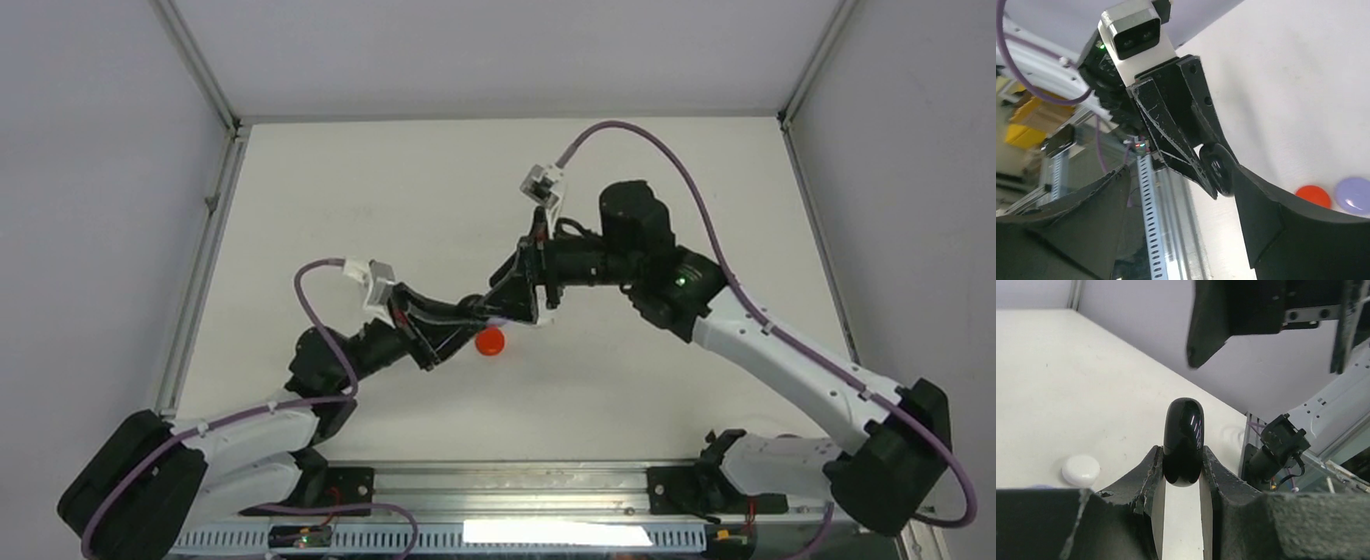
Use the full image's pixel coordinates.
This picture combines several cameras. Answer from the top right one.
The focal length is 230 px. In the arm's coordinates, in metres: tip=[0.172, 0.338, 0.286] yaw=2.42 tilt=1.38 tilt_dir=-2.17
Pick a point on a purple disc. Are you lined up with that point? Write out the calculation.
Purple disc: at (1354, 195)
Going straight down, the gripper lands at: (1215, 186)
Offset right in the image ≈ 0.105 m
Offset up in the image ≈ 0.017 m, ignoring height (the point only appears below the landing spot because of the viewpoint)
Image right, in the arm's axes = (cos(yaw), sin(yaw)) = (cos(2.42), sin(2.42)) = (-0.751, 0.661)
Image up, in the arm's axes = (-sin(yaw), cos(yaw)) = (-0.661, -0.751)
Move = offset right · image right + offset up · image up = 0.105 · (-0.751, 0.661) + 0.017 · (-0.661, -0.751) = (-0.090, 0.057) m
Target = tip + move = (0.172, 0.338) + (-0.090, 0.057) = (0.082, 0.395) m
Distance to move = √((-0.090)² + 0.057²) = 0.107 m
Lined up (within 0.02 m)? 0.107 ≥ 0.02, so no
